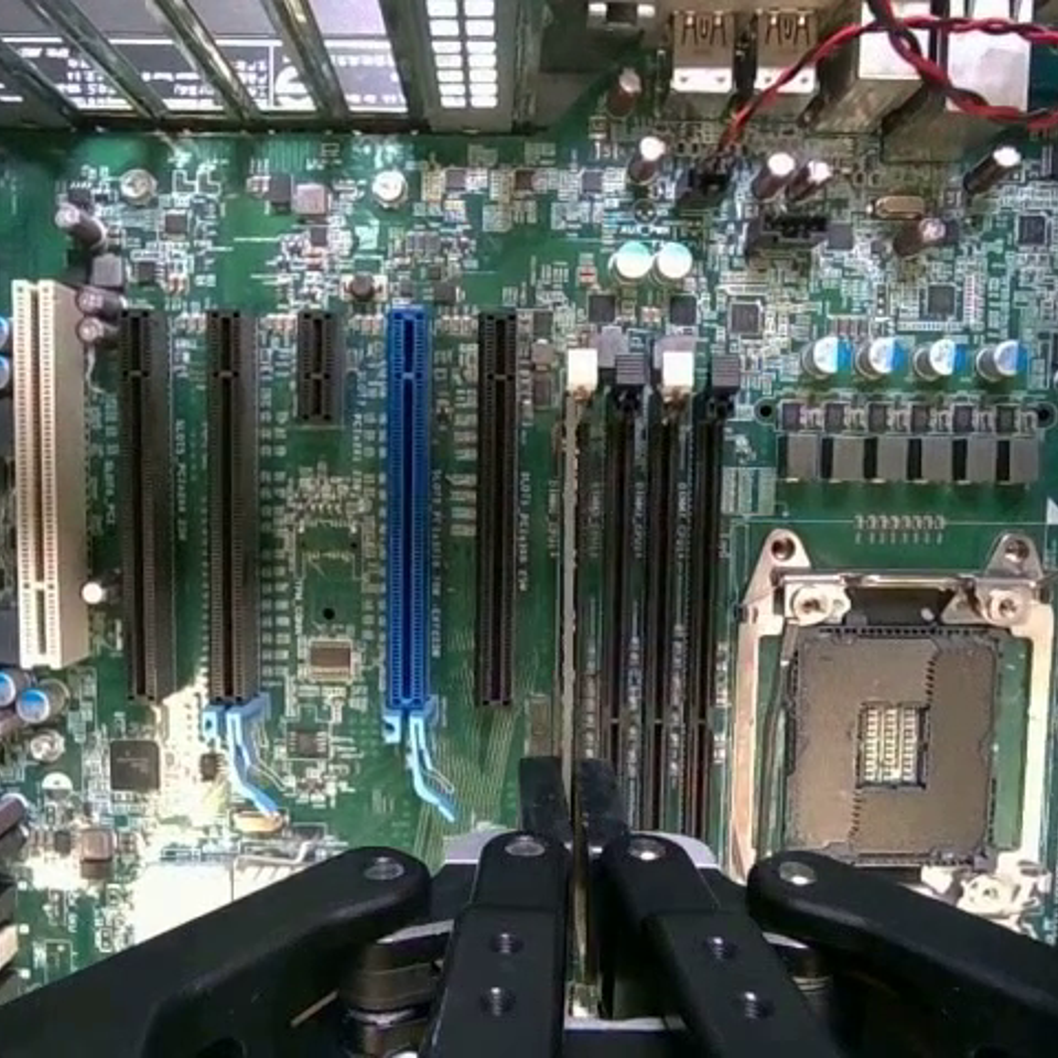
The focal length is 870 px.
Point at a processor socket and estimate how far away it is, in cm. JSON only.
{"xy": [891, 739], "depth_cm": 20.7}
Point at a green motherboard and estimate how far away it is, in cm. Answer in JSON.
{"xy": [322, 594], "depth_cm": 20.5}
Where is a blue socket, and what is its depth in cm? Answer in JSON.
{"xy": [406, 519], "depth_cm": 19.7}
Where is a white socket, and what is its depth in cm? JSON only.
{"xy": [49, 472], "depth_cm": 18.7}
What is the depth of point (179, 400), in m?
0.201
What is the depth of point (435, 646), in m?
0.205
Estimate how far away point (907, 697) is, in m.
0.205
